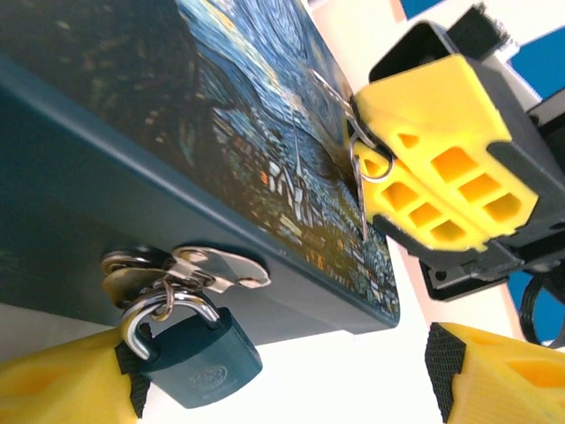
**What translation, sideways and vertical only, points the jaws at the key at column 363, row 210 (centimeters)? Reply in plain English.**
To center the key at column 363, row 210 on the tool axis, the gripper moves 2.4 centimetres right and 2.4 centimetres up.

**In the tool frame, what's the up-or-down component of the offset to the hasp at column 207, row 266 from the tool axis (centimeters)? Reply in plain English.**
In gripper coordinates, the vertical delta from the gripper's pointing axis to the hasp at column 207, row 266 is 3.5 centimetres up.

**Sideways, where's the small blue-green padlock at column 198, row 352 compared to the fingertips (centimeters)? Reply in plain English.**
The off-center distance of the small blue-green padlock at column 198, row 352 from the gripper centerline is 2.0 centimetres left.

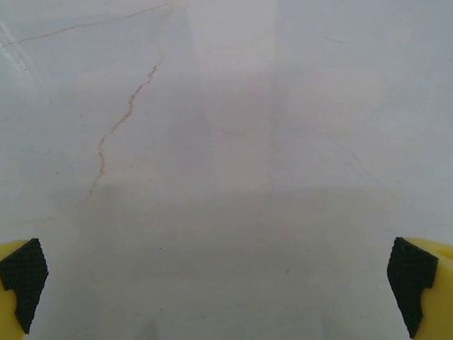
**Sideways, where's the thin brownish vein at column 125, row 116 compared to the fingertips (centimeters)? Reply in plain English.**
The off-center distance of the thin brownish vein at column 125, row 116 from the gripper centerline is 5.0 centimetres left.

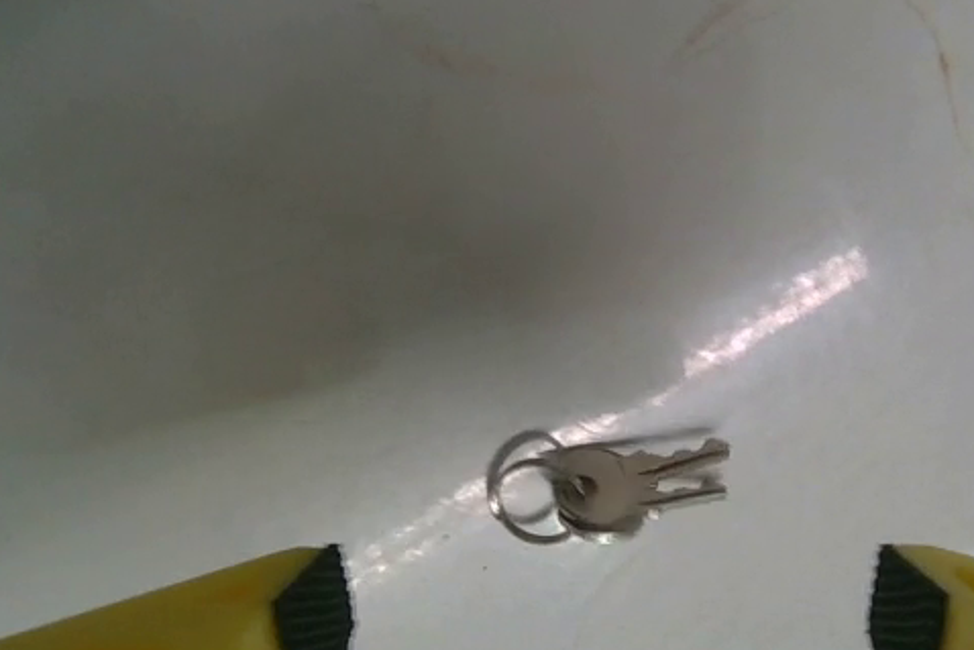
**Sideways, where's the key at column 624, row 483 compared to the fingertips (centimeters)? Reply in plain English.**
The off-center distance of the key at column 624, row 483 from the gripper centerline is 0.3 centimetres right.

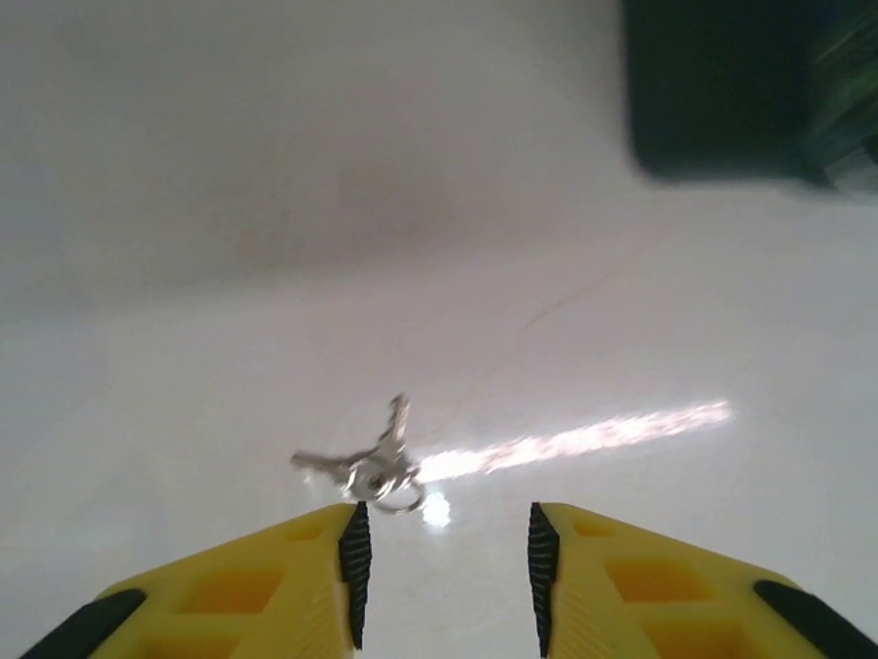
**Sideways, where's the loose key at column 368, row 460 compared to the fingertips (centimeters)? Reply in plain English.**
The off-center distance of the loose key at column 368, row 460 from the gripper centerline is 2.4 centimetres left.

